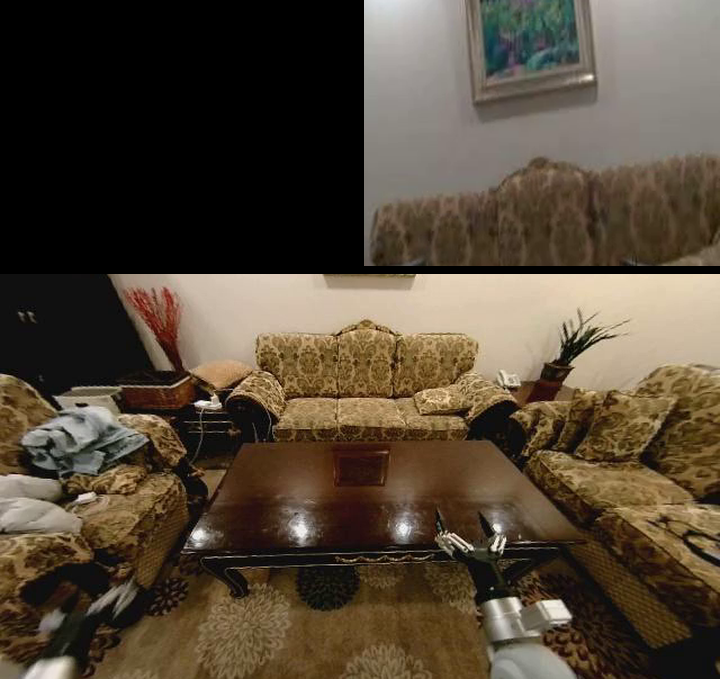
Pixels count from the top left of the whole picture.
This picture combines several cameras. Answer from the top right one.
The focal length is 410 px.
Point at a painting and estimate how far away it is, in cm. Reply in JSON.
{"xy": [530, 27], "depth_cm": 266.1}
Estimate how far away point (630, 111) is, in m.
2.57
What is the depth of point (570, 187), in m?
2.32
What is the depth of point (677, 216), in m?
2.17
